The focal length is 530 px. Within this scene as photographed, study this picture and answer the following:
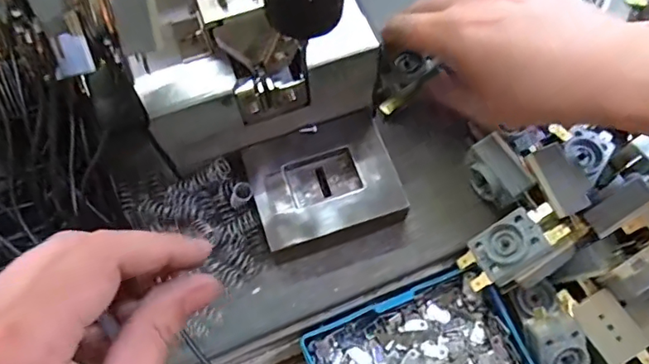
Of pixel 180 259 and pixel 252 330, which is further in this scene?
pixel 252 330

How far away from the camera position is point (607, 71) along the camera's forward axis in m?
0.23

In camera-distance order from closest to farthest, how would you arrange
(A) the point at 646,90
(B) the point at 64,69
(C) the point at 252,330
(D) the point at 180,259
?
(D) the point at 180,259, (A) the point at 646,90, (B) the point at 64,69, (C) the point at 252,330

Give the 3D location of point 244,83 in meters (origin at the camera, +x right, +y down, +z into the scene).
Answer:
(-0.039, -0.048, 0.262)

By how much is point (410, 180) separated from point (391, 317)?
0.275 ft

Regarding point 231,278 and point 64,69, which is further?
point 231,278

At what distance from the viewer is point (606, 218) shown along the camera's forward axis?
315mm

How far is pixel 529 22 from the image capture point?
241 mm

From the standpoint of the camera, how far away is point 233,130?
28.6 centimetres

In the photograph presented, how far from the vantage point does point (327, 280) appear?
303mm

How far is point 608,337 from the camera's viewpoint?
0.30 meters

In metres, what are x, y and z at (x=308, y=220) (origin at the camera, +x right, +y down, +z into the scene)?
(-0.009, 0.021, 0.293)

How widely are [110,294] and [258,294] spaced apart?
134 mm

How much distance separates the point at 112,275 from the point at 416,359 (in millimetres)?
194

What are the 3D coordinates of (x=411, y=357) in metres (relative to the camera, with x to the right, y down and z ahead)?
(0.050, 0.101, 0.305)

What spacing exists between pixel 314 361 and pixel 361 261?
0.202ft

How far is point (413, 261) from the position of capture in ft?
1.01

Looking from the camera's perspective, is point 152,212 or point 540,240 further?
point 152,212

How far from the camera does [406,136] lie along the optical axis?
1.116 feet

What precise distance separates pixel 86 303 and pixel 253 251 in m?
0.14

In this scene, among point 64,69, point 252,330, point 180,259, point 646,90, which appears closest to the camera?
point 180,259

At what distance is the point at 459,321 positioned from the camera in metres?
0.31

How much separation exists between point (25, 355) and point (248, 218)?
166mm
